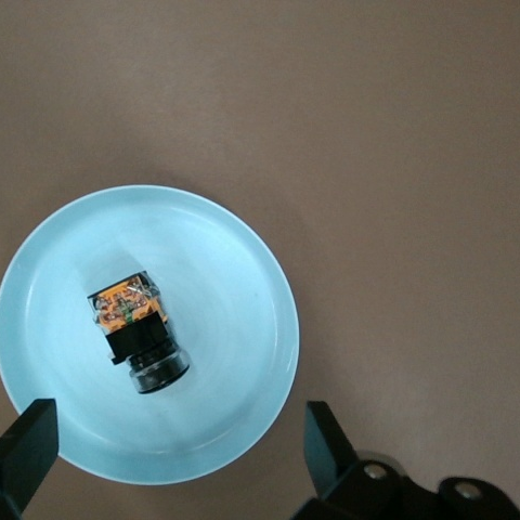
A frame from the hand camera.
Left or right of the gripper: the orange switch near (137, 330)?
Left for the orange switch near (137, 330).
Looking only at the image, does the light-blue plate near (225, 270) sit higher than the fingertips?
Yes.
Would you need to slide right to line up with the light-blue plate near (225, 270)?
Yes.
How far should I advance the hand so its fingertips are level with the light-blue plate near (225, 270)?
Around 10.5 cm to go.
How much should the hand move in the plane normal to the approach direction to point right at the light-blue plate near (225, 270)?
Shift 2.2 cm to the right and 5.0 cm up.
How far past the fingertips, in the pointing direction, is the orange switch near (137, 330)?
8.0 cm ahead.
